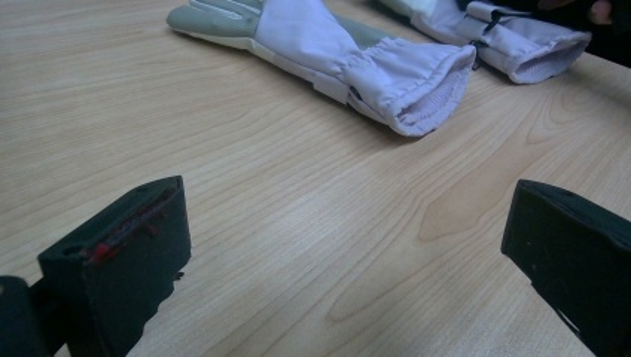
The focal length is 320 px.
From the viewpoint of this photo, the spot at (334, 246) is 14.4 cm away.
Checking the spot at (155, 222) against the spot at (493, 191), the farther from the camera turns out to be the spot at (493, 191).
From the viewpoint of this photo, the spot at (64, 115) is 18.8 cm away.
